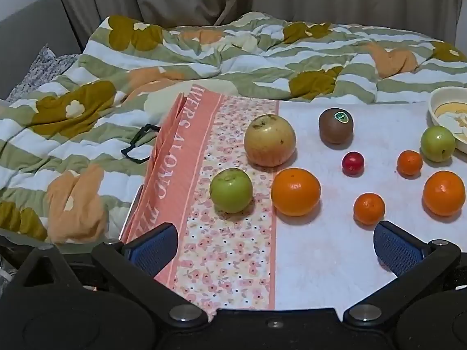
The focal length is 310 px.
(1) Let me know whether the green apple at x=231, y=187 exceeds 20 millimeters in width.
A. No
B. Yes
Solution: B
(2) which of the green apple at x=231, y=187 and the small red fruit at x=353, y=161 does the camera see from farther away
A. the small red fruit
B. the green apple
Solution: A
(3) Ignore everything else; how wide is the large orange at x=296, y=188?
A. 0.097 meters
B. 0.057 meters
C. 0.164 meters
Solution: B
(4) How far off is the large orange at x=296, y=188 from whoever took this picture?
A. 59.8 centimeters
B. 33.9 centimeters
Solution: B
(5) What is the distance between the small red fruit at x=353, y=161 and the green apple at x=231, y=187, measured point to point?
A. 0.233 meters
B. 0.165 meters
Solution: B
